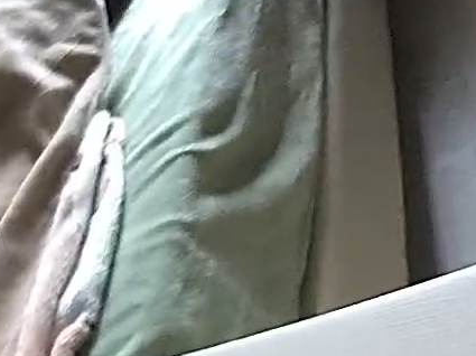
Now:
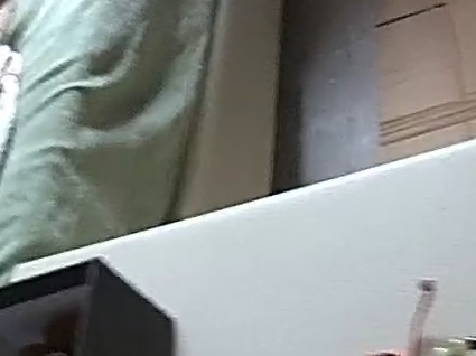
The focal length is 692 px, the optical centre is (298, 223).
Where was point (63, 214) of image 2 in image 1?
[191, 297]
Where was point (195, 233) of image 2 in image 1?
[366, 324]
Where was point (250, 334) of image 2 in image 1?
out of view
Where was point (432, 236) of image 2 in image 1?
out of view
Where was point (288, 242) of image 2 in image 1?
out of view
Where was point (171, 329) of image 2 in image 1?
out of view
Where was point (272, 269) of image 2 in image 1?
out of view
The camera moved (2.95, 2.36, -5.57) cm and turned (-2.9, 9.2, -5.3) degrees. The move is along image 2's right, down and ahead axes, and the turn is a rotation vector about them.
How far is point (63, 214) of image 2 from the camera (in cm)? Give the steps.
Same point in image 1: (191, 297)
Lens distortion: too large to triangulate
Estimated depth ≈ 49.0 cm
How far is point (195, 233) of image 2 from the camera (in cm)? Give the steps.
Same point in image 1: (366, 324)
Lens distortion: small
Without the rotation = (366, 324) rotated by (2.9, -9.2, 5.3) degrees = (247, 289)
Disparity in y = 289 - 233 = 56 px
Pixels from centre = 289 - 223 = 66 px
Depth = (focal length · move down - pixels from centre · move ahead) / disparity = (692 · 2.36 - 66 · (-5.57)) / 56 = (1633.12 - (-367.62)) / 56 = 2000.74 / 56 = 35.7 cm
